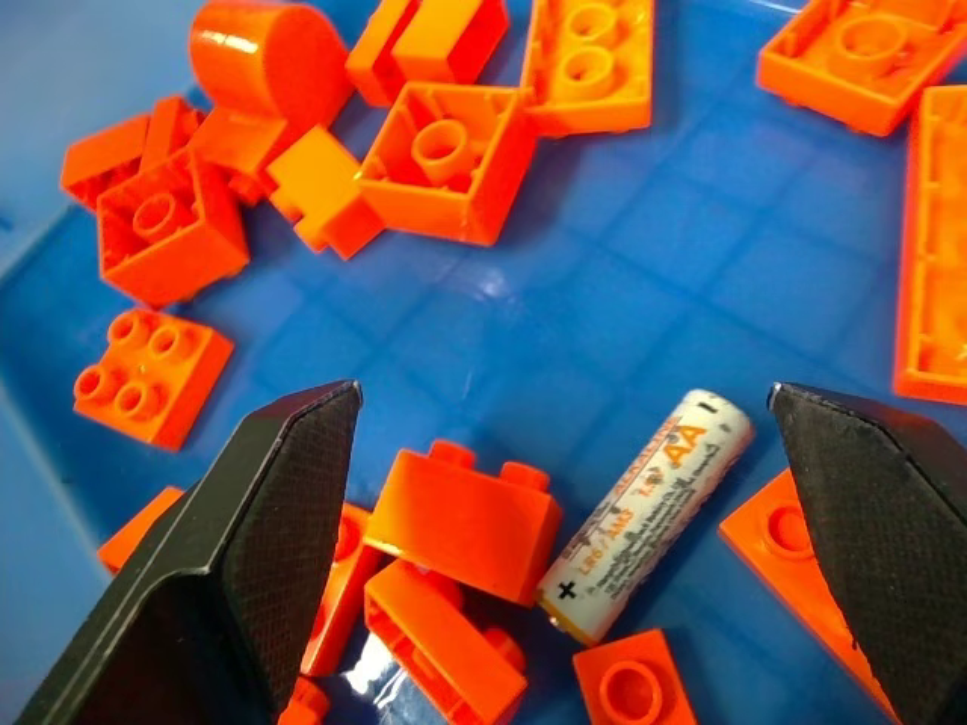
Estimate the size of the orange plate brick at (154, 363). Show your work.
Actual size ≈ 2.9 cm
Edge pixels: (121, 430), (176, 320)
Apparent size = √((176 − 121)² + (430 − 320)²) = 123 px
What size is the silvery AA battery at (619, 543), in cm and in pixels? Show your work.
Actual size ≈ 4.7 cm
Edge pixels: (558, 625), (727, 402)
Apparent size = √((727 − 558)² + (625 − 402)²) = 280 px
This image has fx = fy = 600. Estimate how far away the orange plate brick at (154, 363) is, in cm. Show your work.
Depth = focal length × actual size / apparent size = 600 × 2.9 / 123 = 14.1 cm
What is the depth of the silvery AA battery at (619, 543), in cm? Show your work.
Depth = focal length × actual size / apparent size = 600 × 4.7 / 280 = 10.1 cm
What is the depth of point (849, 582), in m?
0.079
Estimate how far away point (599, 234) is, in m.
0.136
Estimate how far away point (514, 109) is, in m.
0.135
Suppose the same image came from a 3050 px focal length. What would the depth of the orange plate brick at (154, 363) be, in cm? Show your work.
Depth = focal length × actual size / apparent size = 3050 × 2.9 / 123 = 71.9 cm
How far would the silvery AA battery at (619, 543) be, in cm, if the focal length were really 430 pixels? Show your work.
Depth = focal length × actual size / apparent size = 430 × 4.7 / 280 = 7.2 cm
